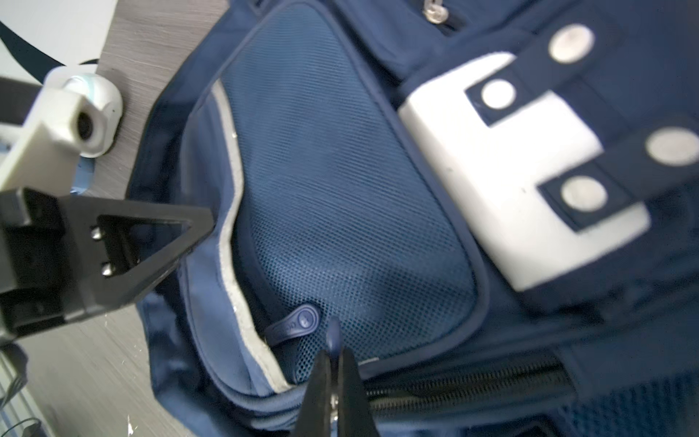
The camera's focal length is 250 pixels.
**Question:** What is the depth value of point 519,258 (inches)? A rough figure will do. Digits only.
**Answer:** 4

**Question:** Estimate depth: point 421,35. (Unit: inches) A rough figure will do. Digits only.
**Answer:** 5

**Question:** Report the depth value at point 77,313. (Unit: inches) A rough figure will do. Digits only.
**Answer:** 5

**Question:** Please tell me the depth of point 359,18 as seen from the camera. (Unit: inches) A rough figure will do. Digits only.
**Answer:** 6

**Question:** Which is further off, point 74,215 or point 520,43?
**Answer:** point 74,215

**Question:** depth from camera for point 335,182
(Unit: inches) A rough figure will do. Digits only.
**Answer:** 5

